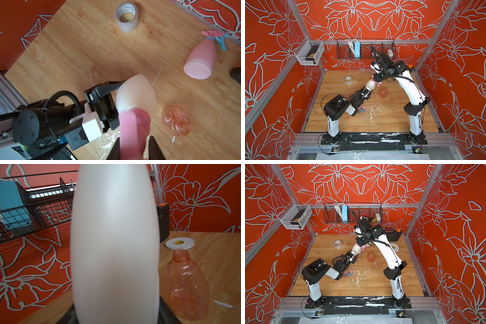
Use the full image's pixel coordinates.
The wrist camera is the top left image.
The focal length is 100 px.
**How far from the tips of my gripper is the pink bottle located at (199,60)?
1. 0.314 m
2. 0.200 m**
1. 0.314 m

